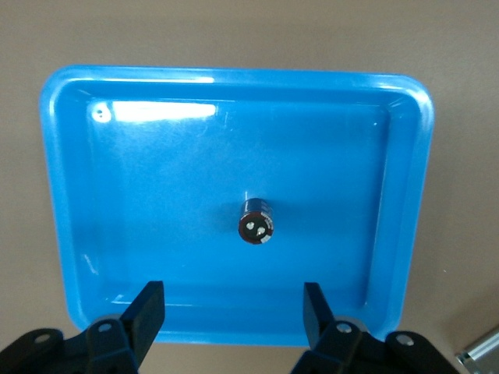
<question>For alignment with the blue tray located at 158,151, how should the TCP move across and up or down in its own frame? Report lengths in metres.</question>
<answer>The sideways and vertical offset from the gripper's axis to the blue tray located at 158,151 is 0.079 metres to the left and 0.088 metres up.</answer>
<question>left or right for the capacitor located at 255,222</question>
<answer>Easy: right.</answer>
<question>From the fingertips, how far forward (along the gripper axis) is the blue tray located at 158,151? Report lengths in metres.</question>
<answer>Close to 0.133 metres.</answer>
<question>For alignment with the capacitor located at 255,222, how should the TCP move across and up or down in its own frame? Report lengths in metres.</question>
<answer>To line the gripper up with the capacitor located at 255,222 in its own frame, it should move 0.013 metres to the right and 0.026 metres up.</answer>
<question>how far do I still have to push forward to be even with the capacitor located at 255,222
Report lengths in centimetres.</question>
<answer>Around 9.7 centimetres to go.</answer>
